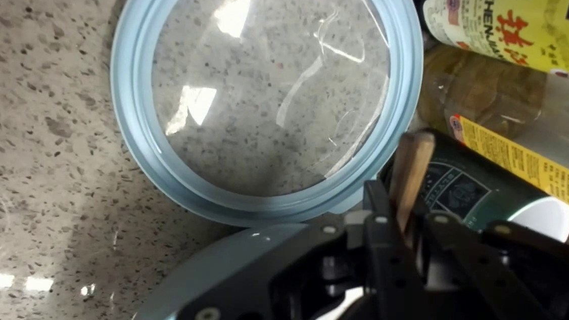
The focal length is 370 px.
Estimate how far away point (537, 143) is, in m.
0.191
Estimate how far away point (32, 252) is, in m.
0.218
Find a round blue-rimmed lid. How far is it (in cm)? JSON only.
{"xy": [167, 156], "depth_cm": 21.8}
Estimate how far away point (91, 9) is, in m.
0.177
